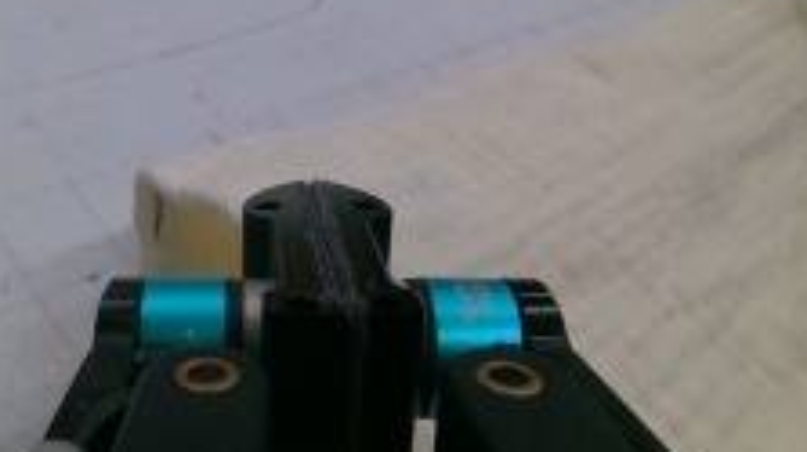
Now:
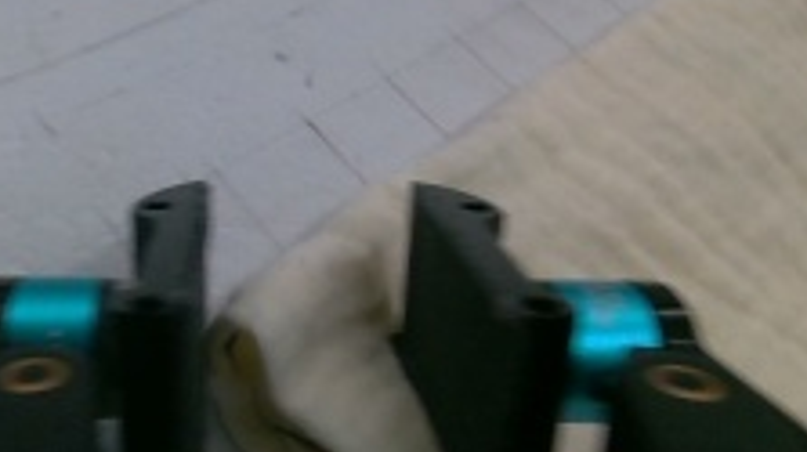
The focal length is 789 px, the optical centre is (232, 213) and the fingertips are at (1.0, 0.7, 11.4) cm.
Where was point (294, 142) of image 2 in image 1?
[203, 147]
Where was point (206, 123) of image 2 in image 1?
[142, 130]
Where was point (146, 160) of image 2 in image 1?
[97, 148]
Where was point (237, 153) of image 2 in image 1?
[161, 150]
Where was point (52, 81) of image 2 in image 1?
[37, 96]
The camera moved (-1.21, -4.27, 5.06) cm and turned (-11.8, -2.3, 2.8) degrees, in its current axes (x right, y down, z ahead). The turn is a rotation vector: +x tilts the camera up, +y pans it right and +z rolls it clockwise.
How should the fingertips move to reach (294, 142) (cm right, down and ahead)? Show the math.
In image 1: (203, 147)
Lens distortion: small
Corrected for the turn = (203, 147) rotated by (11.8, 2.3, -2.8) degrees = (227, -21)
Parallax in y = -21 - 142 = -163 px
Pixels from centre = -21 - 213 = -234 px
Depth = (focal length * move down - pixels from centre * move ahead) / parallax = (789 * (-4.27) - (-234) * 5.06) / (-163) = (-3369.03 - (-1184.04)) / (-163) = -2184.99 / (-163) = 13.4 cm
Right of the camera = (x - centre x) * depth / focal length = (294 - 232) * 13.4 / 789 = 1.1 cm
Down from the camera = (y - centre y) * depth / focal length = (142 - 213) * 13.4 / 789 = -1.2 cm
From the fingertips = (right, down, depth) - fingertips = (1.1, -1.2, 13.4) - (1.0, 0.7, 11.4) = (0.1, -1.9, 2.0) cm
Would closing now pinch that exact spot? no
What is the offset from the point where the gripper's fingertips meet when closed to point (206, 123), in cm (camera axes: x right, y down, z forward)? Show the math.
In image 1: (142, 130)
Lens distortion: small
Corrected for the turn = (142, 130) rotated by (11.8, 2.3, -2.8) degrees = (163, -36)
Parallax in y = -36 - 123 = -159 px
Pixels from centre = -36 - 213 = -249 px
Depth = (focal length * move down - pixels from centre * move ahead) / parallax = (789 * (-4.27) - (-249) * 5.06) / (-159) = (-3369.03 - (-1259.94)) / (-159) = -2109.09 / (-159) = 13.3 cm
Right of the camera = (x - centre x) * depth / focal length = (206 - 232) * 13.3 / 789 = -0.4 cm
Down from the camera = (y - centre y) * depth / focal length = (123 - 213) * 13.3 / 789 = -1.5 cm
From the fingertips = (right, down, depth) - fingertips = (-0.4, -1.5, 13.3) - (1.0, 0.7, 11.4) = (-1.4, -2.2, 1.9) cm
Would closing now pinch that exact spot? no
